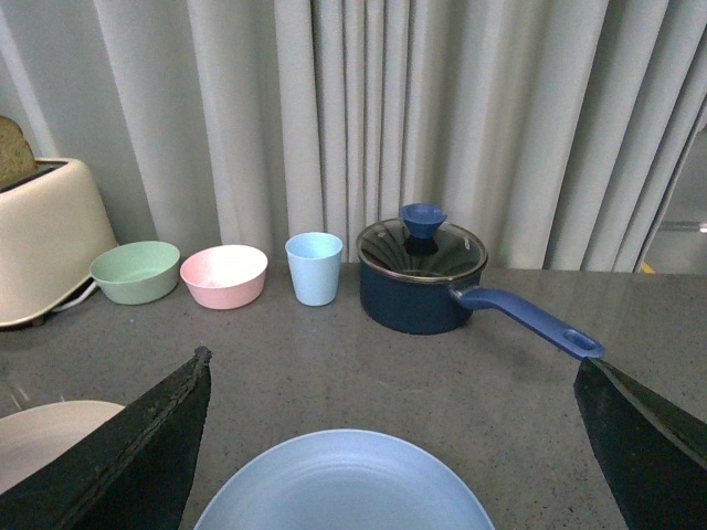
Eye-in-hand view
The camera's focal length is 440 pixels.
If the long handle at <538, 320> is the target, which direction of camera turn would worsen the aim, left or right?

left

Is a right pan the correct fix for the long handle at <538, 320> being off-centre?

yes

